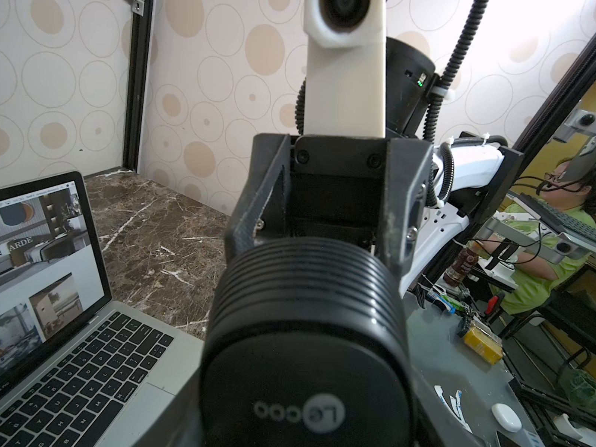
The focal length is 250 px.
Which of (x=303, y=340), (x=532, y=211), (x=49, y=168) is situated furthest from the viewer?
(x=49, y=168)

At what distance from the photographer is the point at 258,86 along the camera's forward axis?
687mm

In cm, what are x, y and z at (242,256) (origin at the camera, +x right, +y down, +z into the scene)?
(-1.6, 0.9, 7.2)

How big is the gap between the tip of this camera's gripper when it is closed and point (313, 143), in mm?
99

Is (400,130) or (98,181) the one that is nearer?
(400,130)

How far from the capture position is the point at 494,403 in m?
0.56

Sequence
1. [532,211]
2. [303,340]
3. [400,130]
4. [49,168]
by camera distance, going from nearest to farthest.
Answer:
[303,340]
[400,130]
[532,211]
[49,168]

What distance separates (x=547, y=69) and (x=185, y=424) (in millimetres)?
875

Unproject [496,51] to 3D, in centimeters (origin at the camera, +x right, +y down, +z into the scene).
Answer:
(46.2, -37.5, 56.6)

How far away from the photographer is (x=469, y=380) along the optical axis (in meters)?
0.58

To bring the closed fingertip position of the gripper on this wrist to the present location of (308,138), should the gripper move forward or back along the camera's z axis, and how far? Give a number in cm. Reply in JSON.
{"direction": "forward", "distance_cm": 3.9}

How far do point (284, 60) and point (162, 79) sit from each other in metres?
0.36

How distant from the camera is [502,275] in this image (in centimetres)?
118.7

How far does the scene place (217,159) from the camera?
78.8cm

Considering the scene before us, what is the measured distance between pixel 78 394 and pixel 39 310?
0.11 metres

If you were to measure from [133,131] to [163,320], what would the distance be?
0.60 meters

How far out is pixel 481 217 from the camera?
0.42m

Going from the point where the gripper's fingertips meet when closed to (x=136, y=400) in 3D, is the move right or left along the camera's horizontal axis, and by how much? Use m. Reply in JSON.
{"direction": "left", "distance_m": 0.210}

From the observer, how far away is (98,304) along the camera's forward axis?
0.39 meters

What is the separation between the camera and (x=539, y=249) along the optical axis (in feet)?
2.13

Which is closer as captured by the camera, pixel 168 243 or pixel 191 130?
pixel 168 243

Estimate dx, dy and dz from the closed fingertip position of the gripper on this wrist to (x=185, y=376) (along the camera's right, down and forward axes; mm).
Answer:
(-166, 159, 273)

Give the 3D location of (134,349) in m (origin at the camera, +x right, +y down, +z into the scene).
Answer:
(-0.239, 0.173, 0.372)

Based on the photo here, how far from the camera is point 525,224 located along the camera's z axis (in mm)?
676

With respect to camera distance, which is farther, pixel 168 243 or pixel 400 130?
pixel 168 243

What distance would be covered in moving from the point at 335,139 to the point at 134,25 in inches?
31.87

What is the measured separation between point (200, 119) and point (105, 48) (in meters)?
0.25
